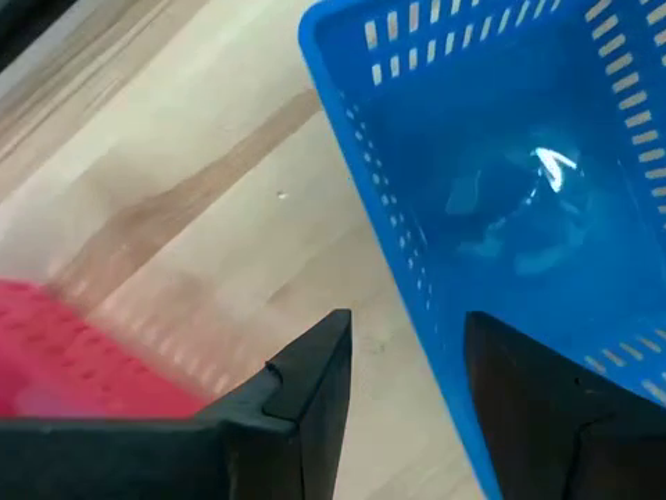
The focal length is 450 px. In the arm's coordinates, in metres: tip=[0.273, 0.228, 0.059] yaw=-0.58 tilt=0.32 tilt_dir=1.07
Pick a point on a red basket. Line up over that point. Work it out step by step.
Red basket: at (25, 361)
Spot straight below the gripper: (413, 320)
Offset right in the picture ≈ -0.115 m
Offset up in the picture ≈ -0.013 m
Picture right, in the arm's axes = (cos(yaw), sin(yaw)) = (cos(-0.58), sin(-0.58)) = (0.836, -0.548)
Picture up, in the arm's axes = (-sin(yaw), cos(yaw)) = (0.548, 0.836)
Move = offset right * picture right + offset up * picture up = -0.115 * (0.836, -0.548) + (-0.013) * (0.548, 0.836) = (-0.103, 0.052) m
Target = tip + move = (0.273, 0.228) + (-0.103, 0.052) = (0.170, 0.280) m
Distance to move = sqrt((-0.103)^2 + 0.052^2) = 0.115 m
Lined up before moving (within 0.02 m)? 0.115 >= 0.02, so no
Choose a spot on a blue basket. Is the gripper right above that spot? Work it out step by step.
Blue basket: at (570, 153)
Spot straight below the gripper: (413, 320)
Offset right in the picture ≈ 0.066 m
Offset up in the picture ≈ 0.056 m
Picture right, in the arm's axes = (cos(yaw), sin(yaw)) = (cos(-0.58), sin(-0.58)) = (0.836, -0.548)
Picture up, in the arm's axes = (-sin(yaw), cos(yaw)) = (0.548, 0.836)
Move = offset right * picture right + offset up * picture up = 0.066 * (0.836, -0.548) + 0.056 * (0.548, 0.836) = (0.086, 0.011) m
Target = tip + move = (0.273, 0.228) + (0.086, 0.011) = (0.359, 0.239) m
Distance to move = sqrt(0.086^2 + 0.011^2) = 0.087 m
Lined up (within 0.02 m)? 0.087 >= 0.02, so no
